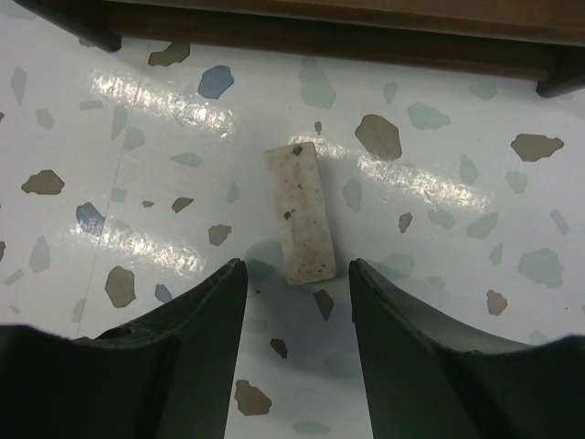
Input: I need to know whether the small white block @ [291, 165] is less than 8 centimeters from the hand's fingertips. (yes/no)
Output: yes
